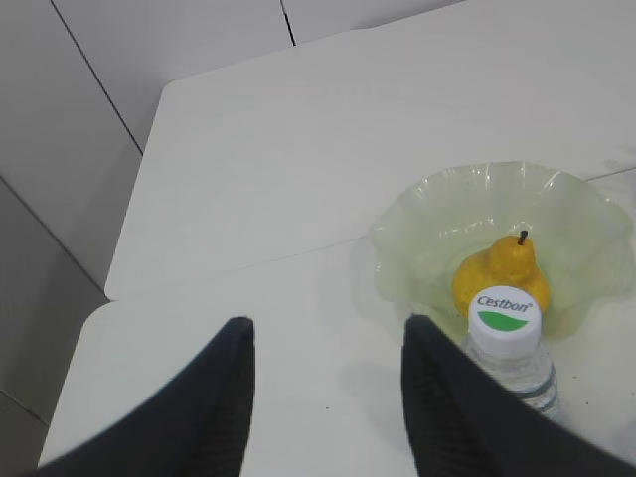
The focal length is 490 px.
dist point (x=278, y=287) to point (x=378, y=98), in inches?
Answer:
15.1
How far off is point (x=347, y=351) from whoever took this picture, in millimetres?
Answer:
441
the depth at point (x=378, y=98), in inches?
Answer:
30.1
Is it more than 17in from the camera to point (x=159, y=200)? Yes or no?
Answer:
Yes.
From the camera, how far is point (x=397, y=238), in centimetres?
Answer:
47.3
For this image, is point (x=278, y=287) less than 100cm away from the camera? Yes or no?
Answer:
Yes.
